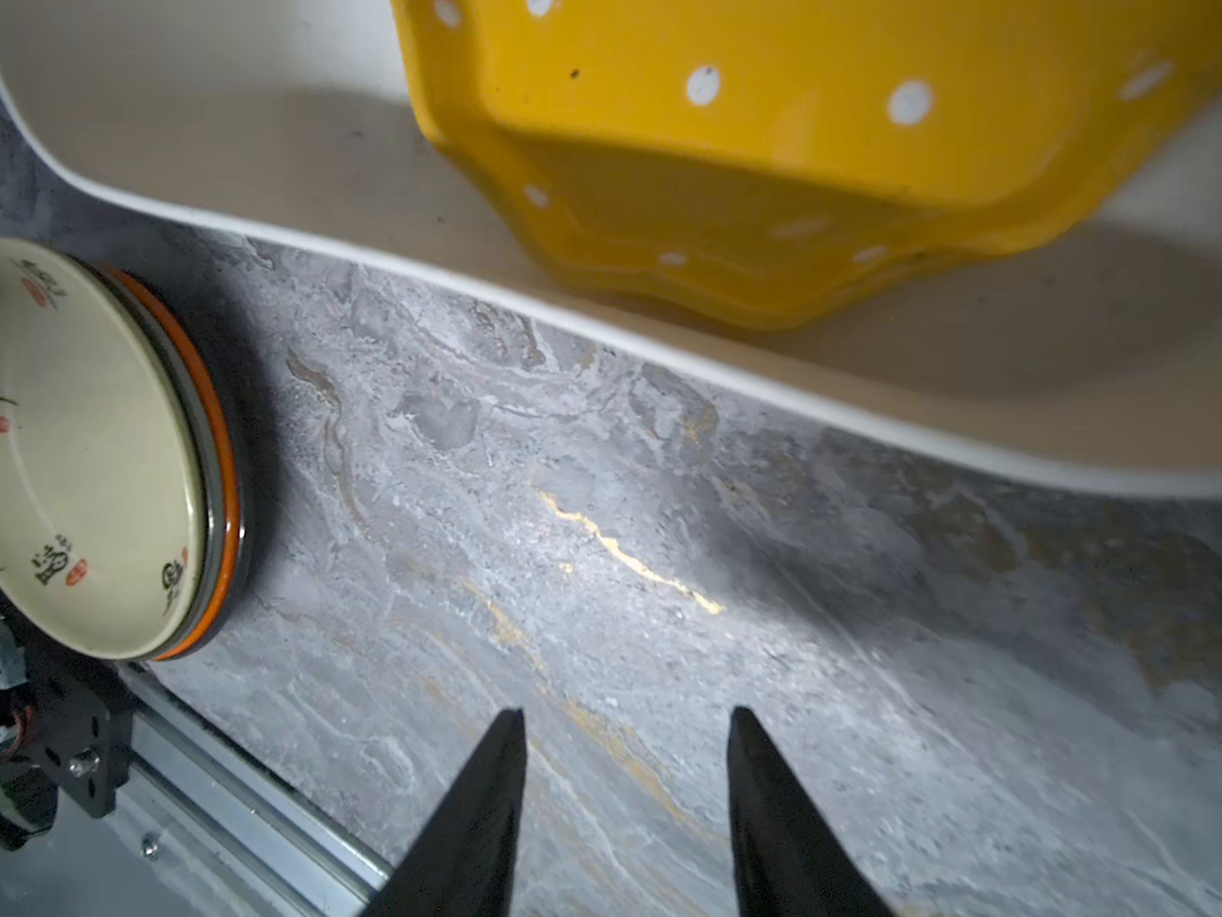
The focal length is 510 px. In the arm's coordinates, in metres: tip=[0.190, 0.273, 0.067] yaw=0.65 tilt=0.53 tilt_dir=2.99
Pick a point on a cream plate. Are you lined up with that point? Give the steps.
Cream plate: at (56, 422)
Going straight down, the gripper lands at: (694, 612)
Error right in the picture ≈ -0.272 m
Error up in the picture ≈ 0.047 m
Picture right, in the arm's axes = (cos(yaw), sin(yaw)) = (cos(0.65), sin(0.65)) = (0.796, 0.605)
Picture up, in the arm's axes = (-sin(yaw), cos(yaw)) = (-0.605, 0.796)
Move = error right * picture right + error up * picture up = -0.272 * (0.796, 0.605) + 0.047 * (-0.605, 0.796) = (-0.245, -0.127) m
Goal = tip + move = (0.190, 0.273) + (-0.245, -0.127) = (-0.055, 0.146) m
Distance to move = sqrt((-0.245)^2 + (-0.127)^2) = 0.276 m
Lined up (within 0.02 m)? 0.276 >= 0.02, so no
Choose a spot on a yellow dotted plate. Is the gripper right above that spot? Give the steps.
Yellow dotted plate: at (738, 157)
Going straight down, the gripper lands at: (694, 612)
Error right in the picture ≈ 0.013 m
Error up in the picture ≈ 0.110 m
Picture right, in the arm's axes = (cos(yaw), sin(yaw)) = (cos(0.65), sin(0.65)) = (0.796, 0.605)
Picture up, in the arm's axes = (-sin(yaw), cos(yaw)) = (-0.605, 0.796)
Move = error right * picture right + error up * picture up = 0.013 * (0.796, 0.605) + 0.110 * (-0.605, 0.796) = (-0.056, 0.095) m
Goal = tip + move = (0.190, 0.273) + (-0.056, 0.095) = (0.134, 0.368) m
Distance to move = sqrt((-0.056)^2 + 0.095^2) = 0.110 m
Lined up (within 0.02 m)? 0.110 >= 0.02, so no
